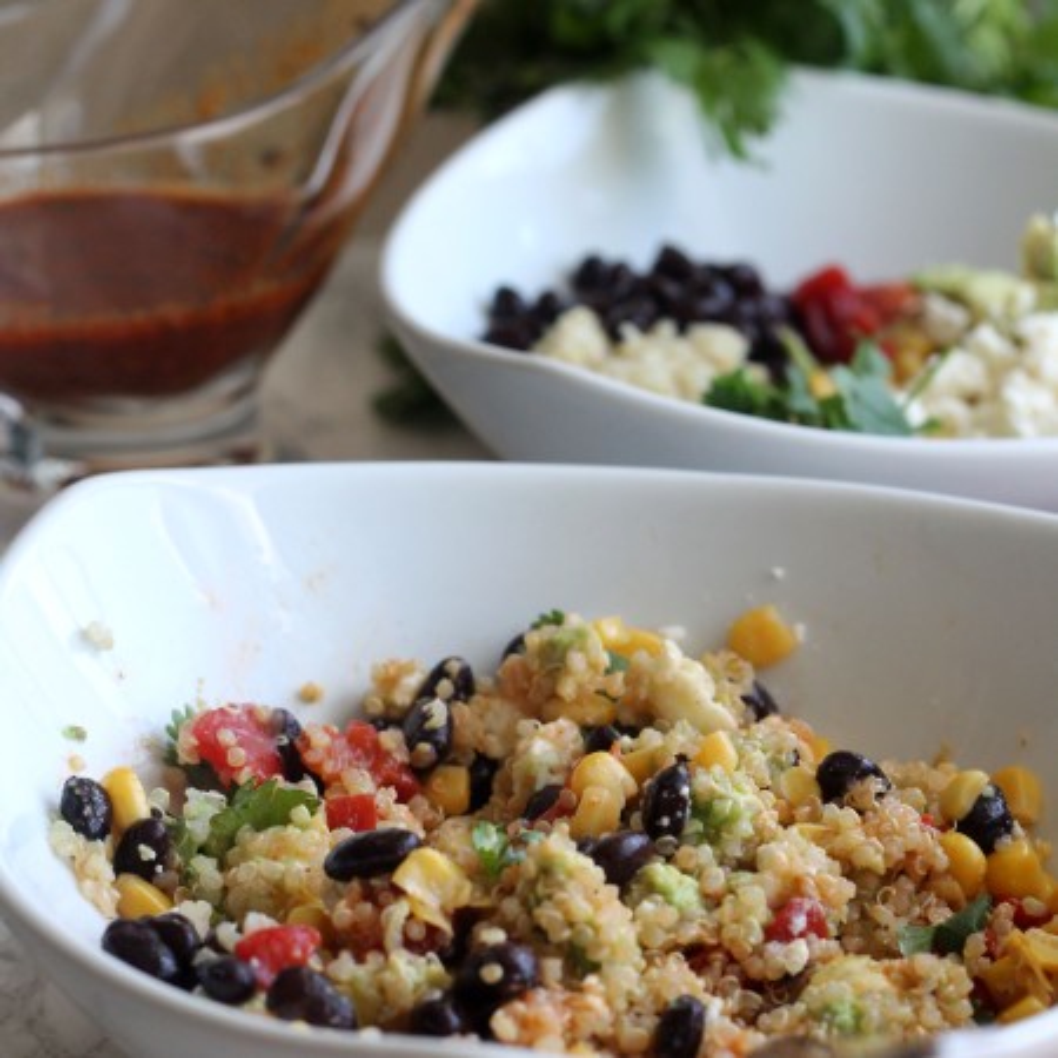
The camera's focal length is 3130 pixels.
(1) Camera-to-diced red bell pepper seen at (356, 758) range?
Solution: 445 mm.
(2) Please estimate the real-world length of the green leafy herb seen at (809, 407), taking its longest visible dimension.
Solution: 32 mm.
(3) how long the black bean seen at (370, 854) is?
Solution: 13 mm.
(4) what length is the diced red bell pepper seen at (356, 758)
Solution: 18 mm.
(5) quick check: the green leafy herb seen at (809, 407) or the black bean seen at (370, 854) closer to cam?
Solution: The black bean.
